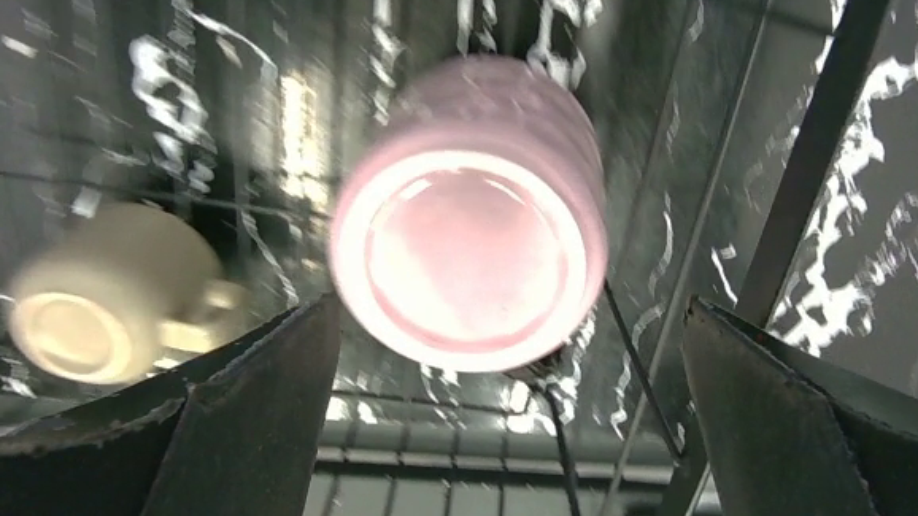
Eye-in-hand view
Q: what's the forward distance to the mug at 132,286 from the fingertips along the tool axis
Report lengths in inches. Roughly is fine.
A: 2 inches
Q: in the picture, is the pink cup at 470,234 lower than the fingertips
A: no
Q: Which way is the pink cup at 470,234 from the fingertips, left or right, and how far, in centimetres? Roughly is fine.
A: left 1 centimetre
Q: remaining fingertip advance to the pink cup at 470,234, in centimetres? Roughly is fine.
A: 3 centimetres
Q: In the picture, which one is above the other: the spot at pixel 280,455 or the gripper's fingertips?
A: the gripper's fingertips
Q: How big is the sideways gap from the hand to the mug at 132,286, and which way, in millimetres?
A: left 143 millimetres
